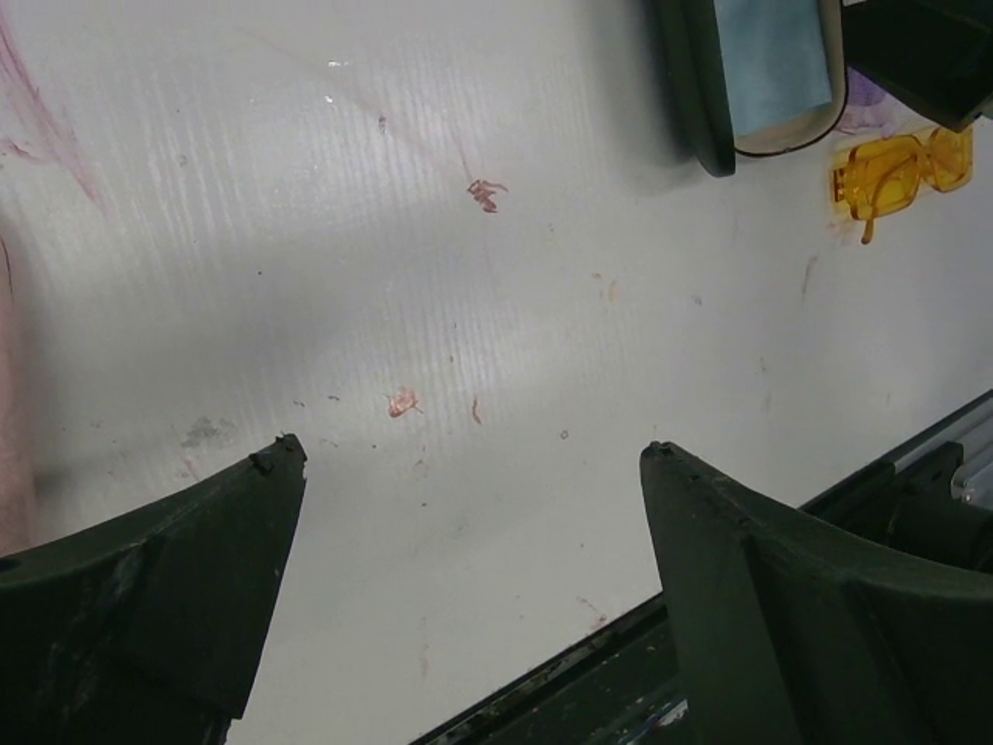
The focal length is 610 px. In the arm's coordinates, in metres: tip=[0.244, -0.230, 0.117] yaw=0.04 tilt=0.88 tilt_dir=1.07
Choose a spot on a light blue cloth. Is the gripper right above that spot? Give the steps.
Light blue cloth: pixel (778, 78)
Spot straight below the gripper: (344, 394)
Offset right in the picture ~ 0.210 m
Offset up in the picture ~ 0.141 m
Picture right, in the arm's axes = (cos(yaw), sin(yaw)) = (cos(0.04), sin(0.04)) = (0.999, 0.040)
Picture up, in the arm's axes = (-sin(yaw), cos(yaw)) = (-0.040, 0.999)
Move = offset right * picture right + offset up * picture up = 0.210 * (0.999, 0.040) + 0.141 * (-0.040, 0.999) = (0.204, 0.149) m
New position = tip + move = (0.244, -0.230) + (0.204, 0.149) = (0.448, -0.081) m
Length of the move = sqrt(0.204**2 + 0.149**2) = 0.253 m
Lined up (within 0.02 m)? 0.253 >= 0.02, so no
